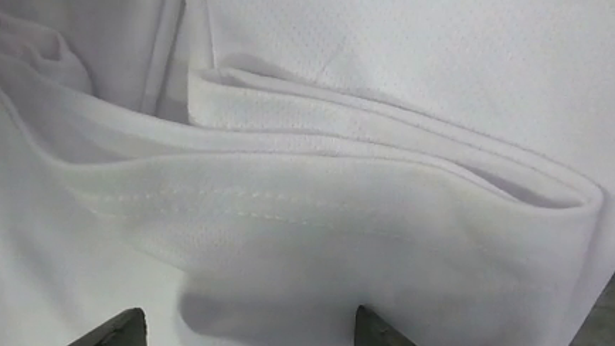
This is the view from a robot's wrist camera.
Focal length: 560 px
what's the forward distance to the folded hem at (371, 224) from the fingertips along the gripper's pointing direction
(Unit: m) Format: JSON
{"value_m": 0.008}
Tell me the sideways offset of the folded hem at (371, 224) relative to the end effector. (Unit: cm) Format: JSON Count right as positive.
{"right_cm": 3.0}
